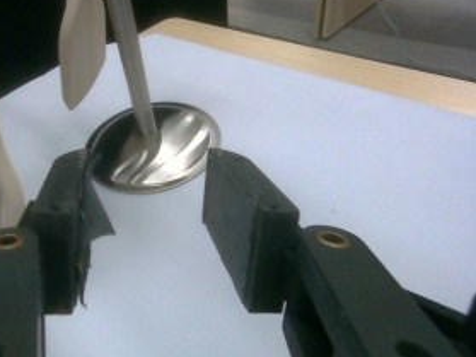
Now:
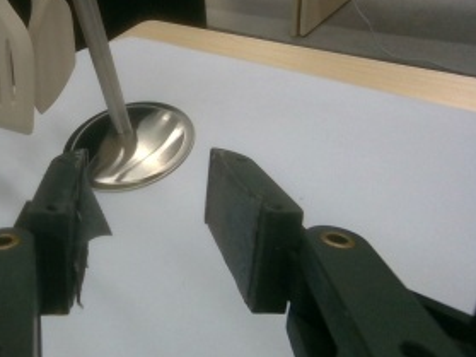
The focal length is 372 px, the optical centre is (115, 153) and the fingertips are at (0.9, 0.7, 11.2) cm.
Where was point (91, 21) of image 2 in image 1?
[123, 18]
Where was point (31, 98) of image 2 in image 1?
[61, 93]
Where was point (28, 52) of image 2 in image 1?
[62, 49]
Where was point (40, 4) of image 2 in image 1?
out of view
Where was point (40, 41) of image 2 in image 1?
[73, 36]
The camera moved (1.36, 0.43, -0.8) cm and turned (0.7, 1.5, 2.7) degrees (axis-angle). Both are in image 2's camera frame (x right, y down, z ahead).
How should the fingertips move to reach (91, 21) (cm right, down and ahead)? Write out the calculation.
Match in image 1: (123, 18)
Lens distortion: small
Corrected for the turn = (123, 18) rotated by (-0.7, -1.5, -2.7) degrees = (107, 23)
Disparity in x = 107 − 91 = 16 px
Pixels from centre = 107 − 115 = -8 px
Depth = (focal length × move right − pixels from centre × move ahead) ÷ disparity = (372 × 1.36 − (-8) × (-0.8)) ÷ 16 = (505.92 − 6.4) ÷ 16 = 499.52 ÷ 16 = 31.2 cm
Right of the camera = (x − centre x) × depth ÷ focal length = (91 − 115) × 31.2 ÷ 372 = -2.0 cm
Down from the camera = (y − centre y) × depth ÷ focal length = (21 − 153) × 31.2 ÷ 372 = -11.1 cm
From the fingertips = (right, down, depth) − fingertips = (-2.0, -11.1, 31.2) − (0.9, 0.7, 11.2) = (-2.9, -11.8, 20.0) cm
Between the fingers? no
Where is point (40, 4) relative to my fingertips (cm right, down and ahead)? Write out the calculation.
Match in image 1: out of view, so can't triangulate
Depth by eye ≈ 32.3 cm
Right of the camera = (x − centre x) × depth ÷ focal length = (40 − 115) × 32.3 ÷ 372 = -6.5 cm
Down from the camera = (y − centre y) × depth ÷ focal length = (4 − 153) × 32.3 ÷ 372 = -12.9 cm
From the fingertips = (right, down, depth) − fingertips = (-6.5, -12.9, 32.3) − (0.9, 0.7, 11.2) = (-7.4, -13.6, 21.1) cm
Between the fingers? no
